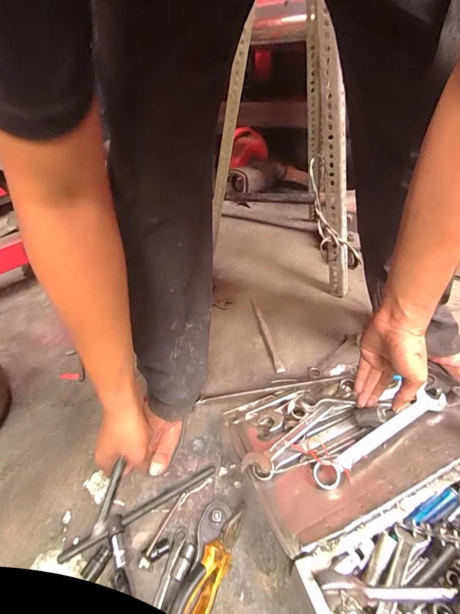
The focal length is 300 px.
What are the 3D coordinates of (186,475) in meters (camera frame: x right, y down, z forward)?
(-0.076, 0.290, 0.523)

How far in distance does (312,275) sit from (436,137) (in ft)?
2.090

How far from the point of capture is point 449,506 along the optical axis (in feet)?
1.426

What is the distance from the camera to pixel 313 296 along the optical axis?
849mm

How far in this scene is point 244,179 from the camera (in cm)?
127.3

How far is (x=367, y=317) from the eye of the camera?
2.558 ft

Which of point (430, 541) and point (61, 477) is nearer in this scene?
point (430, 541)

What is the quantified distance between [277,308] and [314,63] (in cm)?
64.5

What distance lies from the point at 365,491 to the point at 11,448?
0.620m

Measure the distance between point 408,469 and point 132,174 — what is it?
1.718 feet

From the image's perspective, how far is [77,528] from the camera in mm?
473

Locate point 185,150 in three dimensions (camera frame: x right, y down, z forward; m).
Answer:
(-0.055, -0.193, 0.374)

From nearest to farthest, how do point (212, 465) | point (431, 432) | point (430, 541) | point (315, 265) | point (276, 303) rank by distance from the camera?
point (430, 541)
point (431, 432)
point (212, 465)
point (276, 303)
point (315, 265)

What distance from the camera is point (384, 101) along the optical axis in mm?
509

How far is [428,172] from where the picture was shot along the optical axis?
0.971 ft

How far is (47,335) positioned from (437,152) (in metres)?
0.875

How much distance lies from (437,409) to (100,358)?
51.6cm

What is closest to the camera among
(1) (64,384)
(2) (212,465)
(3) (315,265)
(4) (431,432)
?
(4) (431,432)

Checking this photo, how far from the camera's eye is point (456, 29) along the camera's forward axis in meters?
0.293

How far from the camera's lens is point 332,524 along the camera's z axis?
0.375m

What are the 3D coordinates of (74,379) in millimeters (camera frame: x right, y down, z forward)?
(-353, 164, 687)

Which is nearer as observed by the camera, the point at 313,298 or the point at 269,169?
the point at 313,298

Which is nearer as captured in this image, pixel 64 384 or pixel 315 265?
pixel 64 384
